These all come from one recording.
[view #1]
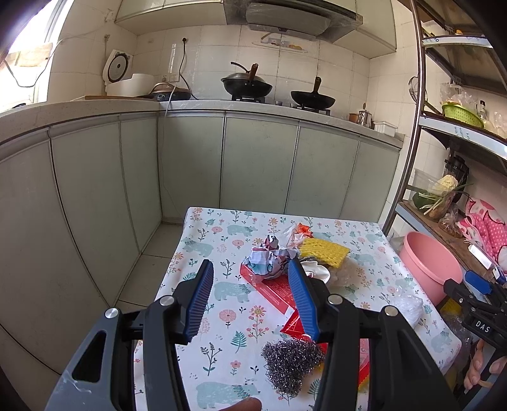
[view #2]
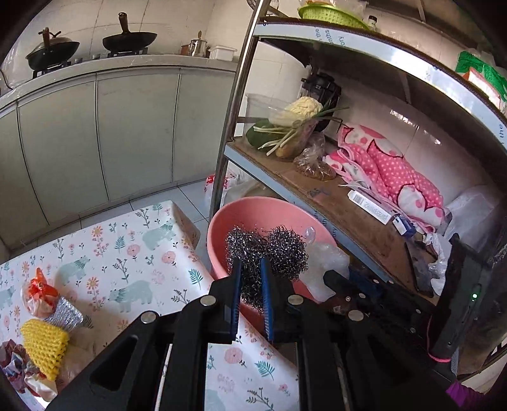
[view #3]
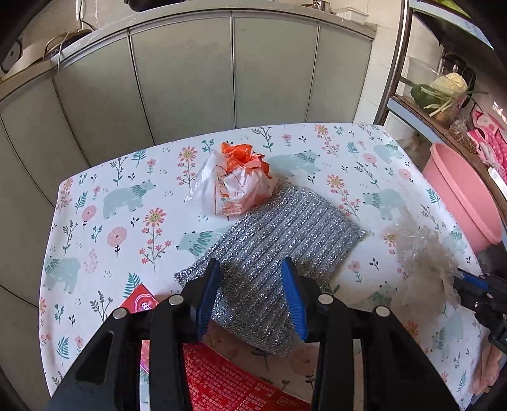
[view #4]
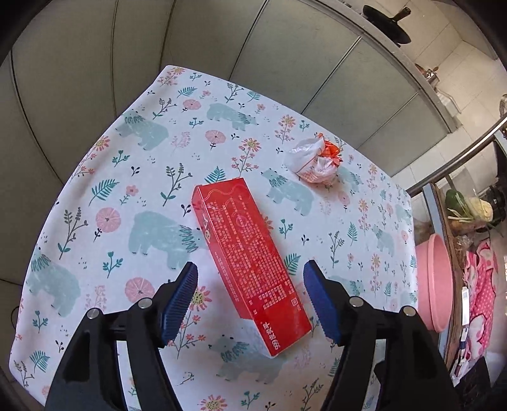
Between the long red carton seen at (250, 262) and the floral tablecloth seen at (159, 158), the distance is 12.5 centimetres.
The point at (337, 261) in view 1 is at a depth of 26.1 centimetres.
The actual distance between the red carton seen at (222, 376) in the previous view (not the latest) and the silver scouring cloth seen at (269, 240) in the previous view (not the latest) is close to 10.0 centimetres.
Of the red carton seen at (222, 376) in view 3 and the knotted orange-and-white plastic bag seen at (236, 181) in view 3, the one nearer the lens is the red carton.
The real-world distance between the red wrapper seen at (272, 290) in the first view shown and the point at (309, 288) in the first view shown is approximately 18.6 centimetres.
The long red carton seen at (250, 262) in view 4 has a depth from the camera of 13.2 centimetres.
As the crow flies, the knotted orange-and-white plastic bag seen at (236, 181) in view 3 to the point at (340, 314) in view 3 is 10.6 centimetres.
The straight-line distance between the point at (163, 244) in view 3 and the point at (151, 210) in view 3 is 4.0 centimetres.
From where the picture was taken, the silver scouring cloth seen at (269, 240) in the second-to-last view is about 14.5 centimetres away.
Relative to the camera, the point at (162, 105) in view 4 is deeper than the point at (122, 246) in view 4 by 6.5 centimetres.
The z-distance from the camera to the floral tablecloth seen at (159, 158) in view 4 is 16.2 centimetres.
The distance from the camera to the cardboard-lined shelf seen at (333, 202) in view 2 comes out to 42.4 centimetres.
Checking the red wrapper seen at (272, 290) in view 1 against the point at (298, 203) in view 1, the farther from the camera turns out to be the point at (298, 203) in view 1.
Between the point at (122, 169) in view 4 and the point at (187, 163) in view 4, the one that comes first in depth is the point at (122, 169) in view 4.
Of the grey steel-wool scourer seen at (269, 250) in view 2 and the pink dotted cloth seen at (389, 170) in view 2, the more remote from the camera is the pink dotted cloth.
